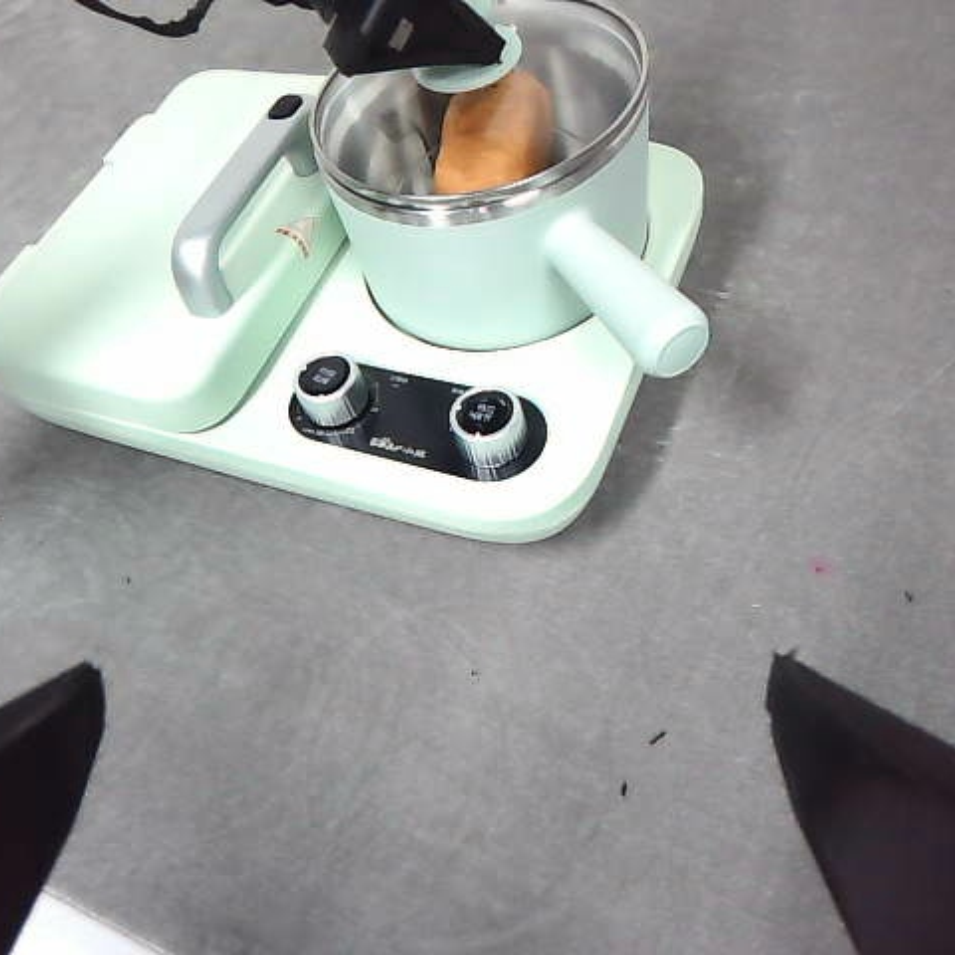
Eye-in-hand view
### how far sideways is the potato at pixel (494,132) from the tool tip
1.1 inches right

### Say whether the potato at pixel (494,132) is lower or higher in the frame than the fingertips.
higher

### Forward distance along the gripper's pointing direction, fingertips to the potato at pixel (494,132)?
13.3 inches

